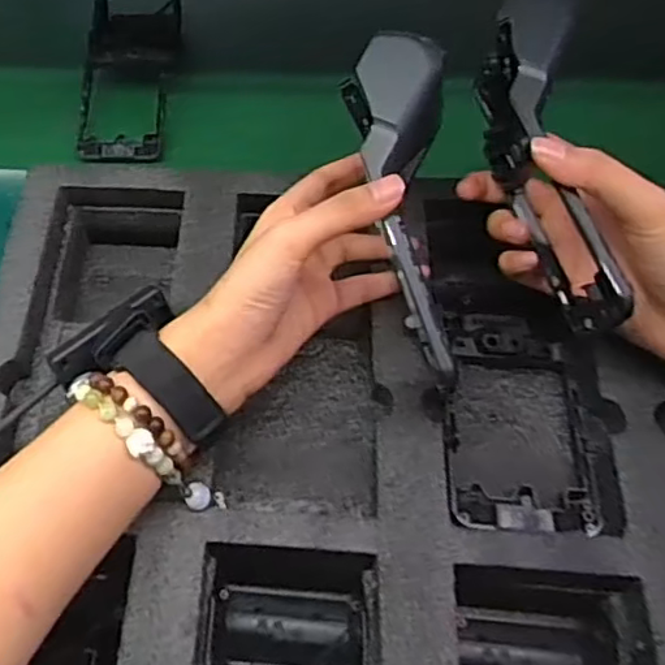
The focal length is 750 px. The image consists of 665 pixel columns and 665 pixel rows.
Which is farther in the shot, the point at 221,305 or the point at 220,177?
the point at 220,177

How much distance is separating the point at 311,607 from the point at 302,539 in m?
0.069

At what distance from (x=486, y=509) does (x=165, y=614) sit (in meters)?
0.167

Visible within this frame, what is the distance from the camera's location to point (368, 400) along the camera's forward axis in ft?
1.448

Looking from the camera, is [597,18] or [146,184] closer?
[146,184]

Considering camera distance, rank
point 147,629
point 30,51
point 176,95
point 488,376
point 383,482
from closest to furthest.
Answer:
point 147,629 < point 383,482 < point 488,376 < point 176,95 < point 30,51

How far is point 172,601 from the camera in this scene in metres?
0.369

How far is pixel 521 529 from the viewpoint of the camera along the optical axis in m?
0.408

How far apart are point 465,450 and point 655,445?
0.092 metres

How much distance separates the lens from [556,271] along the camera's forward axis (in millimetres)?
441

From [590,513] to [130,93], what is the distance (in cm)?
44.5

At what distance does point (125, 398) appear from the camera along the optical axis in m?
0.348

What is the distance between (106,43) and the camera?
2.000 ft

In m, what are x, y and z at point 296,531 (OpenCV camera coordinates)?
(-0.021, 0.093, 0.385)

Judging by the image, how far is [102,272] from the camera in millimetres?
516

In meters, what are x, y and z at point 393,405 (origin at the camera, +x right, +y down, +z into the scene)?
(0.030, 0.036, 0.422)

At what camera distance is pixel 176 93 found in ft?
2.060

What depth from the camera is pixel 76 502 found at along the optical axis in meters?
0.336

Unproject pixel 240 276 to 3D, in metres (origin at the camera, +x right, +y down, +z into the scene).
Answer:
(-0.046, -0.028, 0.363)

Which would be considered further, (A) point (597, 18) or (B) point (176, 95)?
(A) point (597, 18)

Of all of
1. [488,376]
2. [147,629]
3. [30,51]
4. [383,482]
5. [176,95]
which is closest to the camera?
[147,629]

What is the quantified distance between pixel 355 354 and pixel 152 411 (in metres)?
0.143

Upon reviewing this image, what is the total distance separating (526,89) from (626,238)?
0.088 metres
